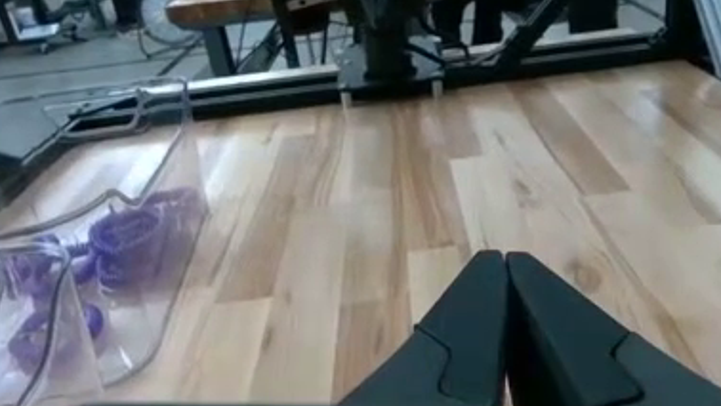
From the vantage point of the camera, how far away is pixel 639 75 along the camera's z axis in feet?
2.150

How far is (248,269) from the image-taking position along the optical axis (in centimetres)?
43.6

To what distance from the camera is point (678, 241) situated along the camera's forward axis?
369 millimetres

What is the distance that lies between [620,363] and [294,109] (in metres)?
0.685

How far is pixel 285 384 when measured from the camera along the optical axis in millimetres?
327

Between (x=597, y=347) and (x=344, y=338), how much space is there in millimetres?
292

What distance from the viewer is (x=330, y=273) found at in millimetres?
417

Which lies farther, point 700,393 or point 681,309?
point 681,309

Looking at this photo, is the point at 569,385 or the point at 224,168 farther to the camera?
the point at 224,168

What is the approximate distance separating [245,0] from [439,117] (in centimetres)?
102.5

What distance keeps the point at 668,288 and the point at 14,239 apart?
0.330m

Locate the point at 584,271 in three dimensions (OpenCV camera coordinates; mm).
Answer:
(136, 42, 361)

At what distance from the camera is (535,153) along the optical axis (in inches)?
20.73

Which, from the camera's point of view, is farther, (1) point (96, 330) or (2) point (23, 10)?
(2) point (23, 10)

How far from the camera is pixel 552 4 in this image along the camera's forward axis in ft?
2.177

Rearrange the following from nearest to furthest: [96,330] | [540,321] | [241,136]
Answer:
1. [540,321]
2. [96,330]
3. [241,136]

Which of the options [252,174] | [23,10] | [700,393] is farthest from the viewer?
[23,10]

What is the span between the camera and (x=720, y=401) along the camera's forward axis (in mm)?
56

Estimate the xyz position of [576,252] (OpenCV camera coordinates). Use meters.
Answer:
(0.138, 0.032, 0.381)

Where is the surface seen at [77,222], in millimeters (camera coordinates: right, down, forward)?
(-131, 8, 313)

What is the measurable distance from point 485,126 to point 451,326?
54.3 cm

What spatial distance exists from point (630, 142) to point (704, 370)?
0.929 ft

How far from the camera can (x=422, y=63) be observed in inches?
27.92
